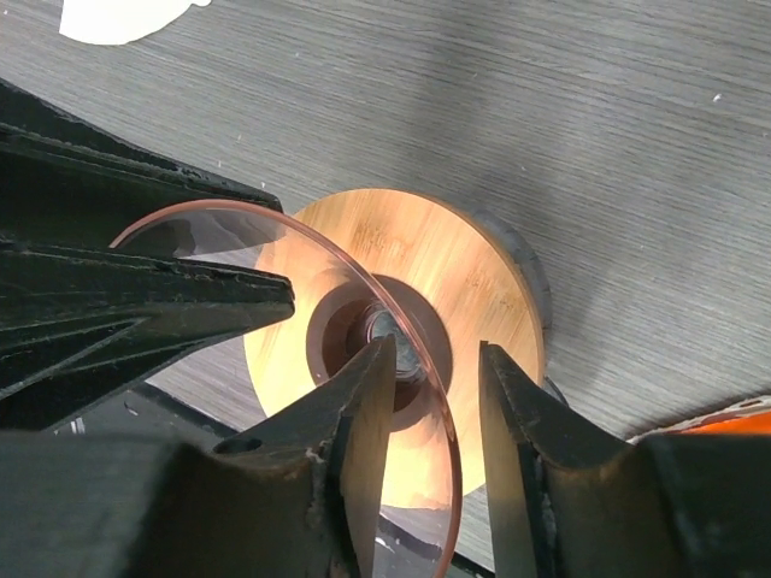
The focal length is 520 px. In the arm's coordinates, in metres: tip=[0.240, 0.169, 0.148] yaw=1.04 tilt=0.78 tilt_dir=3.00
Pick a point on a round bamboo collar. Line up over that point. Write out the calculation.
Round bamboo collar: at (461, 265)
Going straight down, the gripper lands at: (466, 326)
Error right in the image ≈ -0.002 m
Error up in the image ≈ 0.021 m
Image right, in the arm's axes = (cos(yaw), sin(yaw)) = (cos(1.04), sin(1.04)) = (0.506, 0.862)
Image up, in the arm's axes = (-sin(yaw), cos(yaw)) = (-0.862, 0.506)
Move = error right · image right + error up · image up = -0.002 · (0.506, 0.862) + 0.021 · (-0.862, 0.506) = (-0.019, 0.009) m
Goal = tip + move = (0.240, 0.169) + (-0.019, 0.009) = (0.221, 0.178) m
Distance to move = √((-0.019)² + 0.009²) = 0.021 m
Lined up before moving (within 0.02 m)? 0.021 ≥ 0.02, so no
